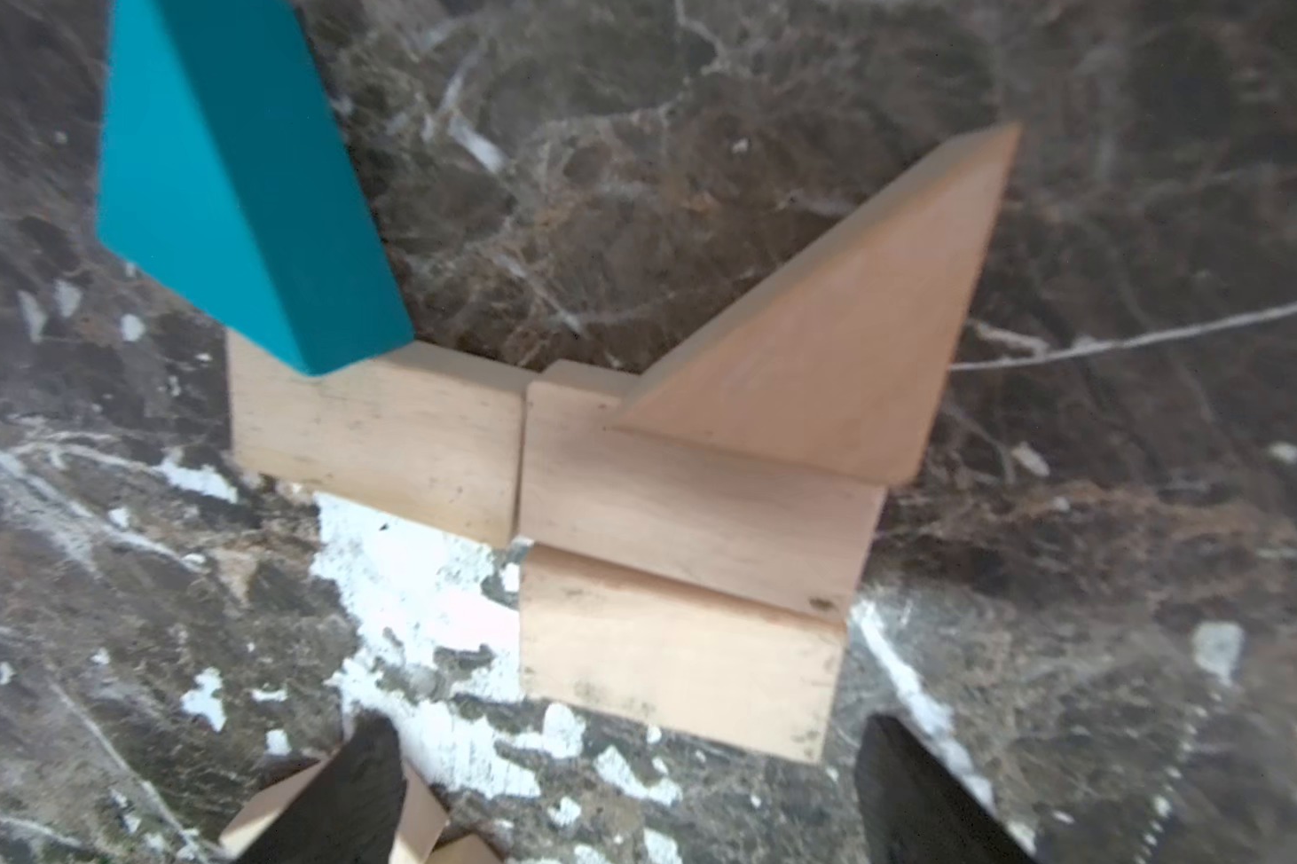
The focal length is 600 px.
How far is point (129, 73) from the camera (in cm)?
8.3
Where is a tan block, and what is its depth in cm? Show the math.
Pixel: (654, 649)
Opposite edges: (520, 616), (833, 694)
Size in pixels = sqrt((833 - 520)^2 + (694 - 616)^2) = 323 px
Real size ≈ 5.9 cm
Distance = focal length * real size / size in pixels = 600 * 5.9 / 323 = 11.0 cm
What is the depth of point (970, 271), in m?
0.067
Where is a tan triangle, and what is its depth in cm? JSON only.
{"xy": [807, 380], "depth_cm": 7.5}
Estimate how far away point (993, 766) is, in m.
0.121
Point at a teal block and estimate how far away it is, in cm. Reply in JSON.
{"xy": [234, 206], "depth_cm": 8.6}
